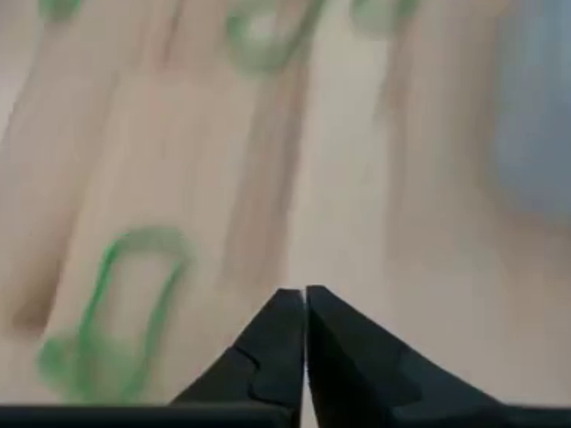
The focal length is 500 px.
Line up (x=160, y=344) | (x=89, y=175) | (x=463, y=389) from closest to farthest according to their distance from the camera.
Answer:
(x=463, y=389) → (x=160, y=344) → (x=89, y=175)

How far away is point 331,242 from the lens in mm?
218

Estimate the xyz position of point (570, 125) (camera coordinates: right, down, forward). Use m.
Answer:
(0.134, -0.042, 0.240)

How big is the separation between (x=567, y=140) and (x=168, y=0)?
209mm

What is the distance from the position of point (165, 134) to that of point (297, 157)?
0.209 feet

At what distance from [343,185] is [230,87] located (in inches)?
2.90

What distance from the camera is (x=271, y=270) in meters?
0.213

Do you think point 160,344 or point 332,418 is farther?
point 160,344

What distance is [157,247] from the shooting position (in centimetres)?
21.3

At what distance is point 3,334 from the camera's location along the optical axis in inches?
7.78

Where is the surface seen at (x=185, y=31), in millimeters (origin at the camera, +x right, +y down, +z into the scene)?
(-52, -94, 251)

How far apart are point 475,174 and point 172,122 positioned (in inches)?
5.66

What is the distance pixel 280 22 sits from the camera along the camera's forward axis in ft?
0.837

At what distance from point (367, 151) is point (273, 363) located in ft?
0.581

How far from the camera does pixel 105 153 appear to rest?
0.744 feet

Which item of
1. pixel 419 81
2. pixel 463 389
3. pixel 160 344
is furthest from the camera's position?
pixel 419 81

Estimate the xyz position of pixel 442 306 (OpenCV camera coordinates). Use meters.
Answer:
(0.066, 0.039, 0.212)

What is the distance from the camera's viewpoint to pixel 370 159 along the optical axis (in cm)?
23.2

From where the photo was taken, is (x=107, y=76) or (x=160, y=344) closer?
(x=160, y=344)

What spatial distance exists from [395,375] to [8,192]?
0.211 m

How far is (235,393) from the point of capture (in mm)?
60

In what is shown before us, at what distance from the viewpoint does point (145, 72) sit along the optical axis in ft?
0.793

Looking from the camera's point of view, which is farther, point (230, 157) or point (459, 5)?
point (459, 5)
